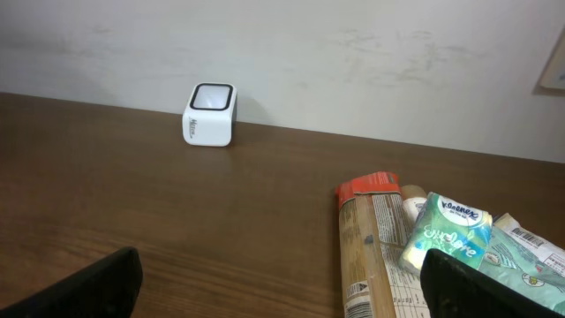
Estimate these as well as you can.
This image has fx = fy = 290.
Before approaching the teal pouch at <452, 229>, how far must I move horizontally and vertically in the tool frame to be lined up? right: 14.6cm; down: 8.5cm
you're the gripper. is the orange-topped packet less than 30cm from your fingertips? yes
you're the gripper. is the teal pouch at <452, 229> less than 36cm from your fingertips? yes
